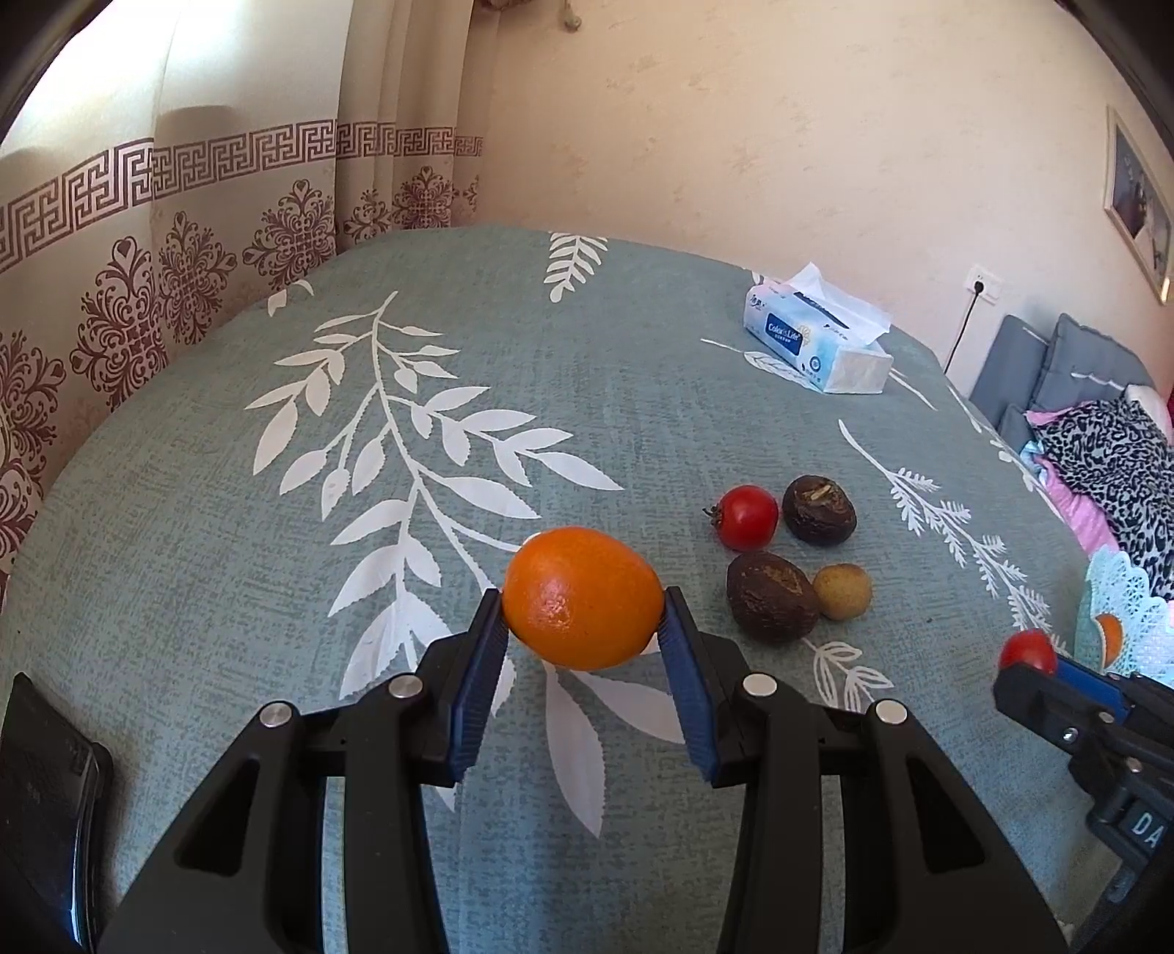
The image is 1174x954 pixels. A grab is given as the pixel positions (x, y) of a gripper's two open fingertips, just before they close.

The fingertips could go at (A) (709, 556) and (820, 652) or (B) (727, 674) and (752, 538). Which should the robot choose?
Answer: A

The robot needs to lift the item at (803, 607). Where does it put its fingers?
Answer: [[704, 555], [822, 656]]

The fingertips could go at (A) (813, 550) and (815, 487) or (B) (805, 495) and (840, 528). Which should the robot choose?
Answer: A

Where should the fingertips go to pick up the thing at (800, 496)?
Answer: [[774, 465], [872, 561]]

